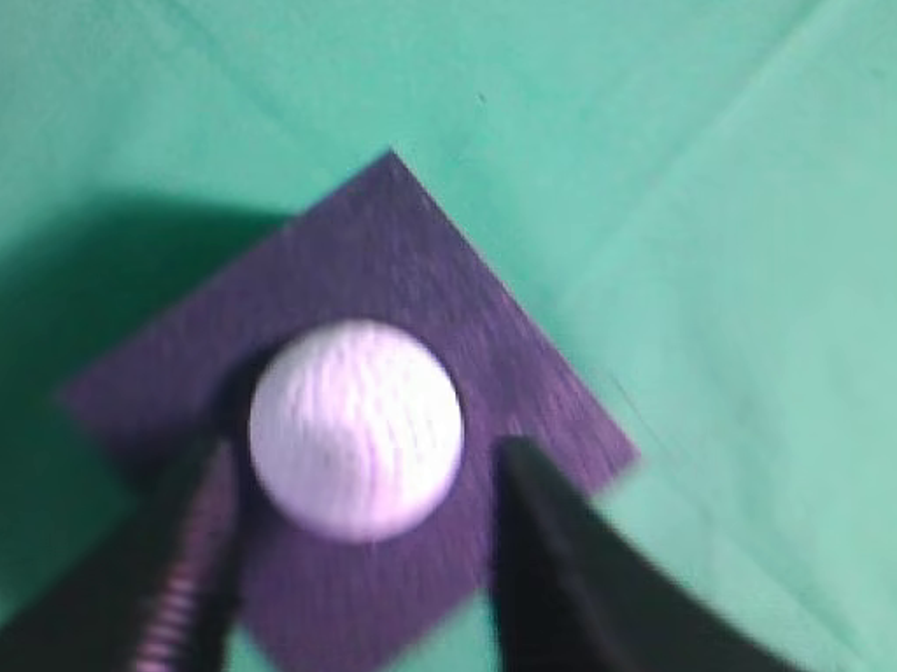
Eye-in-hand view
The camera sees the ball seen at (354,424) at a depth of 143 millimetres.
